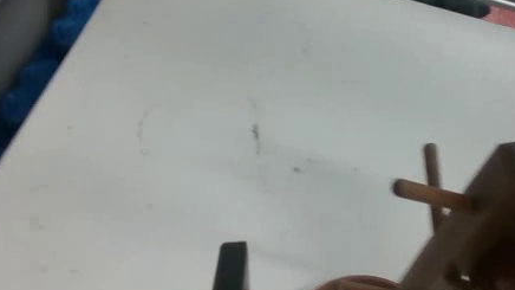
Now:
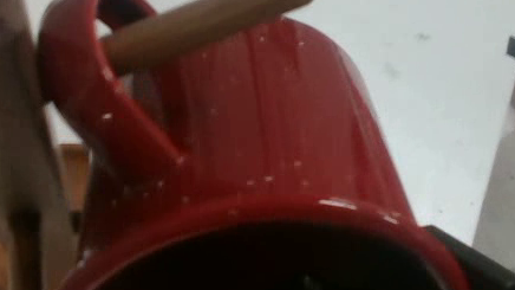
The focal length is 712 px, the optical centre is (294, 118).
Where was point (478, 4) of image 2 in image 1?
out of view
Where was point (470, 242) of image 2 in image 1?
out of view
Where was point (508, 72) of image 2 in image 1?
out of view
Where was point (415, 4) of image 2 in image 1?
out of view
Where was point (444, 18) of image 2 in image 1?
out of view
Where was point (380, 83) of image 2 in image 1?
out of view
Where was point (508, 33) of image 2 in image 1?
out of view
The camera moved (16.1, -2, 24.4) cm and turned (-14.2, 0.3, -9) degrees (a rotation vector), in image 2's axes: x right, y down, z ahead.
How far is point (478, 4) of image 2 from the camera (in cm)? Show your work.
Match in image 1: out of view, so can't triangulate
Depth: about 54.6 cm
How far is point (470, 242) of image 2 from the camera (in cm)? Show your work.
Match in image 1: out of view, so can't triangulate
Depth: about 47.4 cm
